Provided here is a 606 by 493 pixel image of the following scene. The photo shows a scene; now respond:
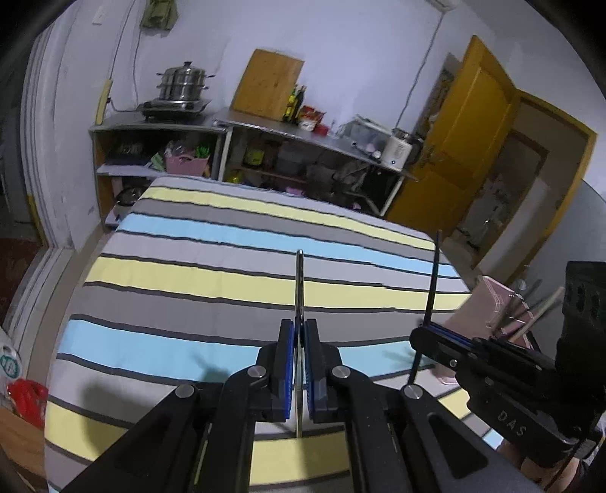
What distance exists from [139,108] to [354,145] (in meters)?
1.188

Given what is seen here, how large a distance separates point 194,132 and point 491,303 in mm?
1162

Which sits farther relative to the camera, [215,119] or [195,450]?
[215,119]

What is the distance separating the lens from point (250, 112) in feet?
3.645

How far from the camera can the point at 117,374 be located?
0.471ft

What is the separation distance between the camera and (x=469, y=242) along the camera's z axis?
2.883 m

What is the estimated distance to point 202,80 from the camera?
2.558 feet

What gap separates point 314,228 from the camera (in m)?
0.424

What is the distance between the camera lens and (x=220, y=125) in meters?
0.846

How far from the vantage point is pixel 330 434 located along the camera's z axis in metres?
0.177

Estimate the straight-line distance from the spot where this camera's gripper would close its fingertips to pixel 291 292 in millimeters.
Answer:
164

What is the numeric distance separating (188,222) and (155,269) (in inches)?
4.20

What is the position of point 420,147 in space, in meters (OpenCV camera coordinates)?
(0.672, -0.648, 1.066)

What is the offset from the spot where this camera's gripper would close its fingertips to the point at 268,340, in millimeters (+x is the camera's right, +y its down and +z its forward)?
(-34, 46, 103)

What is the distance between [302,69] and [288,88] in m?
0.167

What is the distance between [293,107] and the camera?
1142 mm

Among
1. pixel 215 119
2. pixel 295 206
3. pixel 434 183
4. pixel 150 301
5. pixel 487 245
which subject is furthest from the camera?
pixel 487 245

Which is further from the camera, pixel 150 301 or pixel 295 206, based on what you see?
pixel 295 206

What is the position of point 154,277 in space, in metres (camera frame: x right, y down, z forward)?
(-0.171, 0.017, 0.234)

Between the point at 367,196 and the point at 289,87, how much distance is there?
0.873 metres

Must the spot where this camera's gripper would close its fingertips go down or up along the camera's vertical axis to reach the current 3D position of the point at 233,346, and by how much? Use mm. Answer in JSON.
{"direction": "down", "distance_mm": 48}

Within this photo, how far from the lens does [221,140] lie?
875 mm

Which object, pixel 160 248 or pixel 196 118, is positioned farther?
pixel 196 118

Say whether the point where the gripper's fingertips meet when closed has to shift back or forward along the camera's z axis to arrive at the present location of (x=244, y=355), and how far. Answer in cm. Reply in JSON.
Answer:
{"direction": "forward", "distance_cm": 8.2}

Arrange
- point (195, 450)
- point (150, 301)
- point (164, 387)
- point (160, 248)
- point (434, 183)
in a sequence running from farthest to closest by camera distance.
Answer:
point (434, 183), point (160, 248), point (150, 301), point (164, 387), point (195, 450)

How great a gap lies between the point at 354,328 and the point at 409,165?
1289mm

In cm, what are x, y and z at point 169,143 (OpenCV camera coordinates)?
(-61.8, -56.5, 86.3)
